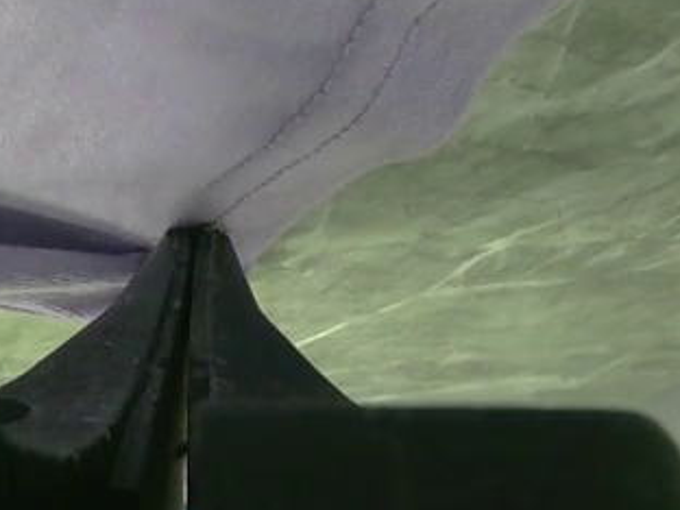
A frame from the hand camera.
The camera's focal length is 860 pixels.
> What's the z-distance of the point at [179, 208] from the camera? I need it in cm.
13.6 centimeters
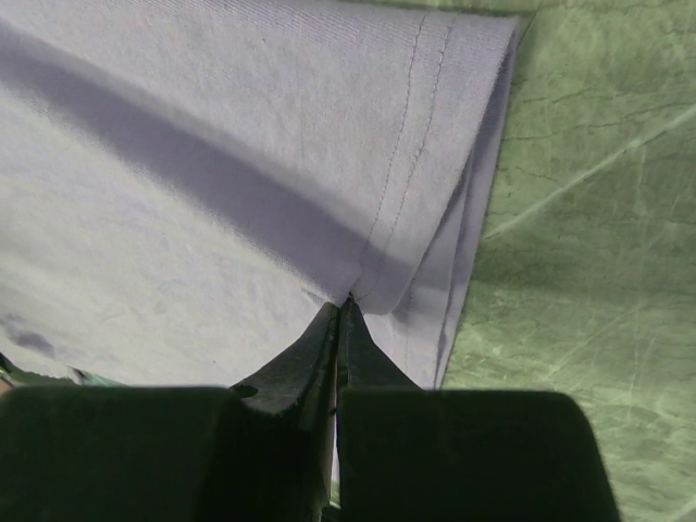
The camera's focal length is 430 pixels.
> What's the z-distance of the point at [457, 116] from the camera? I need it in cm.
10.7 centimeters
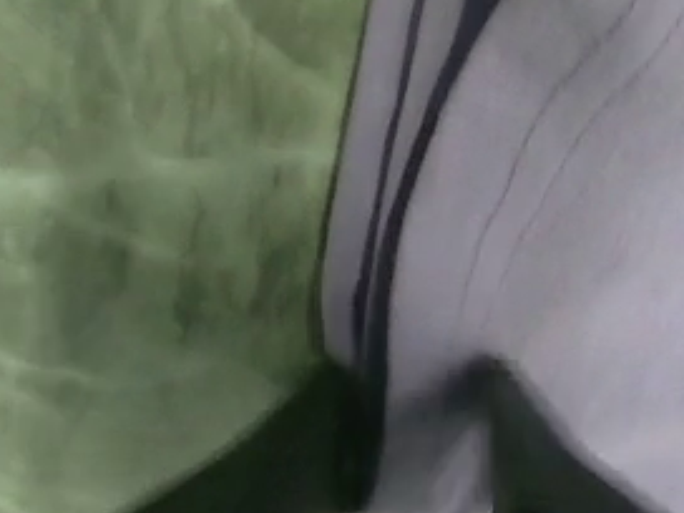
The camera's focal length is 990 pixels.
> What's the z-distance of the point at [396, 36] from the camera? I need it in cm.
12.3 centimeters
